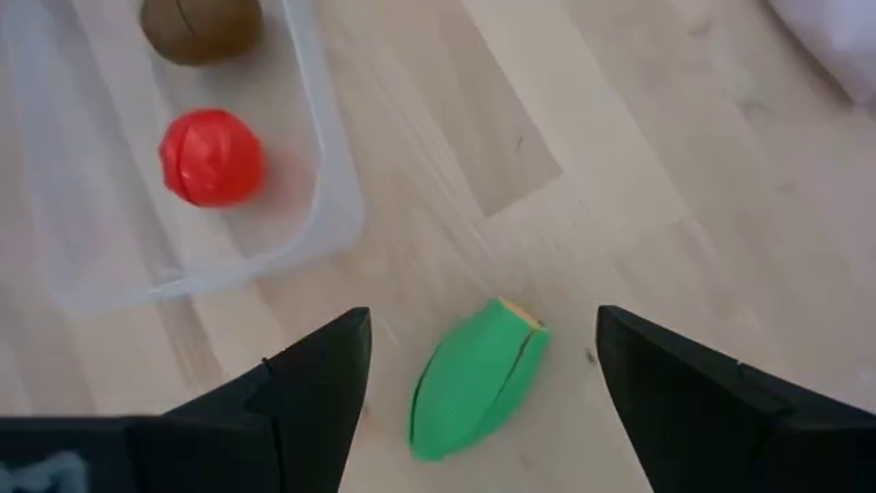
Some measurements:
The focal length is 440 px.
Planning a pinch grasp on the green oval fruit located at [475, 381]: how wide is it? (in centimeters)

4.5cm

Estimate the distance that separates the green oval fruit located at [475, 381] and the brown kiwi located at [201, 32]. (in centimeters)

23.7cm

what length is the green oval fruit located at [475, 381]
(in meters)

0.086m

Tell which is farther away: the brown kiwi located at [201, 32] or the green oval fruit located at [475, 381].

The brown kiwi

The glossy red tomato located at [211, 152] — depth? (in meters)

0.222m

